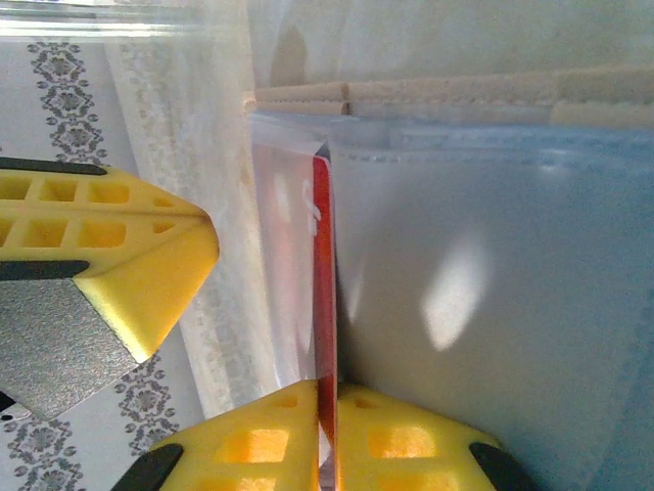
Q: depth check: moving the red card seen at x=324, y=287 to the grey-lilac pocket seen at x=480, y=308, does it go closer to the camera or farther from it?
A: closer
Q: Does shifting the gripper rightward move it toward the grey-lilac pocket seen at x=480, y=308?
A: yep
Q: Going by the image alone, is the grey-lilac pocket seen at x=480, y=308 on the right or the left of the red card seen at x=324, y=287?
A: right
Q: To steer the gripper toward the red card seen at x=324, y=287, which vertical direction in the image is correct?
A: up
